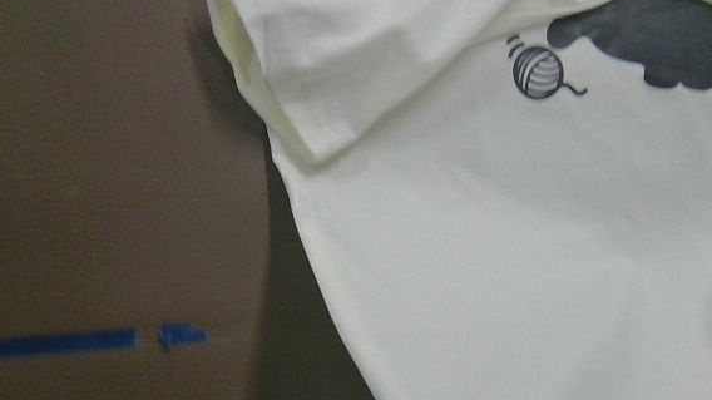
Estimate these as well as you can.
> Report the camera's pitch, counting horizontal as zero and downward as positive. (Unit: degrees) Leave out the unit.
84
